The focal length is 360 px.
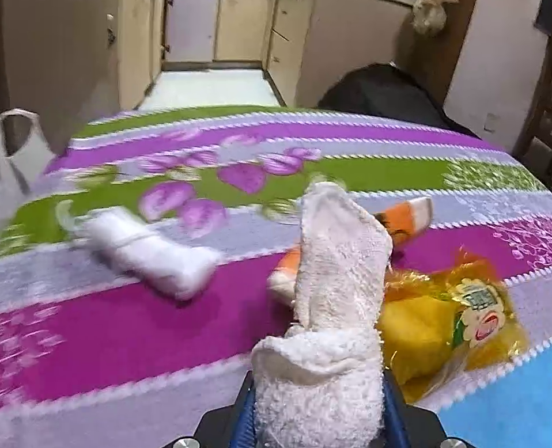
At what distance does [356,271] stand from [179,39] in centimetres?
301.4

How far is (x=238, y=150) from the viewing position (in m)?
0.318

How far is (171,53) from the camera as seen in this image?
263.1cm

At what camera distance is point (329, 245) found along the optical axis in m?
0.135

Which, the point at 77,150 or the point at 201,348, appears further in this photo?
the point at 77,150

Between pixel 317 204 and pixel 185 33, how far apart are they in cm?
297.2

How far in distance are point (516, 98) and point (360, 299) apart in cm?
175.6

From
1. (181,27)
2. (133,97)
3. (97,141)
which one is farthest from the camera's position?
(181,27)

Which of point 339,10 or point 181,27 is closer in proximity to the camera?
point 339,10

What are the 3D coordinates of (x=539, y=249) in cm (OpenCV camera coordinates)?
(23.0, 1.2, 25.2)

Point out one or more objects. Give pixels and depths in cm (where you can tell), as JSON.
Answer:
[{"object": "flowered tablecloth", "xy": [91, 346], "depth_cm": 14.8}, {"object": "white rolled wad", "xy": [154, 257], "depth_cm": 17.9}, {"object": "crumpled white cloth", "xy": [330, 311], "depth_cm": 12.1}, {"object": "yellow snack wrapper", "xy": [454, 329]}]

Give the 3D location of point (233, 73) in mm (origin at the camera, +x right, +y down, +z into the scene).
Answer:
(-363, -1222, 2676)

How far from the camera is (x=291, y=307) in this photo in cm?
17.4

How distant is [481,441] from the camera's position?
119 millimetres

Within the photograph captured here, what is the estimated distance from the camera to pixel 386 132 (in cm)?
40.1

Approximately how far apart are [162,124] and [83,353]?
0.277 m

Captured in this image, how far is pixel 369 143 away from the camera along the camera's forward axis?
0.366 m

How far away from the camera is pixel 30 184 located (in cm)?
53.3
